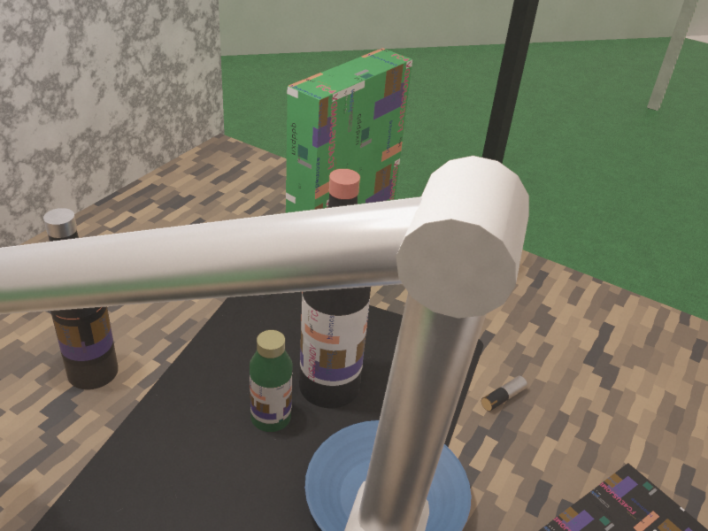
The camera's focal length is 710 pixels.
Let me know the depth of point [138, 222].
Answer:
Approx. 113.5 cm
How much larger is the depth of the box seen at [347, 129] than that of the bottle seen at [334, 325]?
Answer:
Approx. 20.5 cm
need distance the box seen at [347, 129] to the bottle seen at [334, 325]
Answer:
Approx. 32.5 cm
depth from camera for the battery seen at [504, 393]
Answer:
Approx. 87.8 cm
